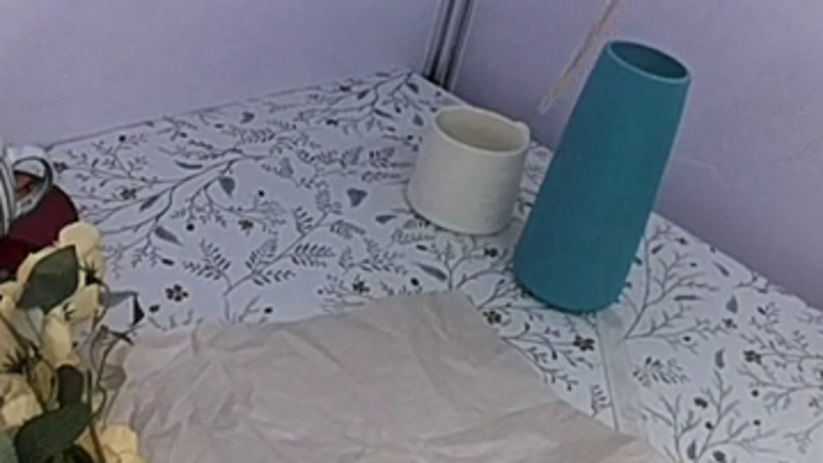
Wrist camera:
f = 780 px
To get the vase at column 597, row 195 more centred, should the arm rotate the camera a bit right?
A. yes
B. no

A.

If you were moving the vase instead, would you move it right or left, as the camera sees it, to put it dead centre?
A. left
B. right

A.

